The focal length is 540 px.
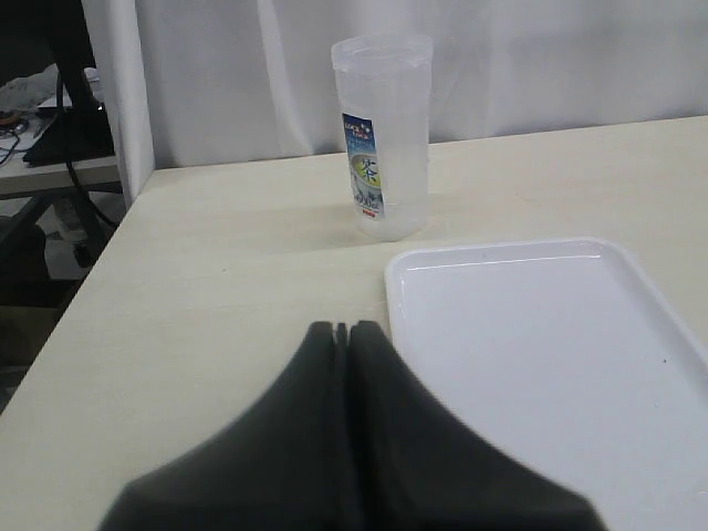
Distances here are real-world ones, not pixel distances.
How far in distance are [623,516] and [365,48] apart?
1.259ft

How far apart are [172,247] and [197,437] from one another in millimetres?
240

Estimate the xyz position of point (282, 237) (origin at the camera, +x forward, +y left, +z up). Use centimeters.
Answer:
(52.8, 6.7, 0.4)

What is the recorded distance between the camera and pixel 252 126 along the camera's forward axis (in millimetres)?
664

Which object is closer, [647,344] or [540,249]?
[647,344]

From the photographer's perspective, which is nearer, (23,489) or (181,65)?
(23,489)

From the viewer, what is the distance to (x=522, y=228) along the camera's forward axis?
1.647 ft

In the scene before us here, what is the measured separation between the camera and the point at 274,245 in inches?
20.40

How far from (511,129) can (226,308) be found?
0.431 meters

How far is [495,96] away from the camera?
659 millimetres

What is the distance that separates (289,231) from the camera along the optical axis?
0.537 meters

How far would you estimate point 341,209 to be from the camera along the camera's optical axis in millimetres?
565

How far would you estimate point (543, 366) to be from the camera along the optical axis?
1.180ft

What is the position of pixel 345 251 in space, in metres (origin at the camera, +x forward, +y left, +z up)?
(0.498, 0.006, -0.010)

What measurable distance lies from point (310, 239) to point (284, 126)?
204 mm

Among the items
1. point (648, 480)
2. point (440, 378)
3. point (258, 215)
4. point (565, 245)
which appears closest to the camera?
point (648, 480)

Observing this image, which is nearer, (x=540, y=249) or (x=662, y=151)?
(x=540, y=249)

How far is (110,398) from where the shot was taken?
0.374 metres

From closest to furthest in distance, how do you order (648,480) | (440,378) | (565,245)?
(648,480) < (440,378) < (565,245)

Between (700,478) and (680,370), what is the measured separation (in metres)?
0.078

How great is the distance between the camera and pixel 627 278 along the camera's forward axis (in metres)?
0.422

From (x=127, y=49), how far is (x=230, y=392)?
413 millimetres

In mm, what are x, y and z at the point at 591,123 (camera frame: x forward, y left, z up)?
(686, -299, 147)
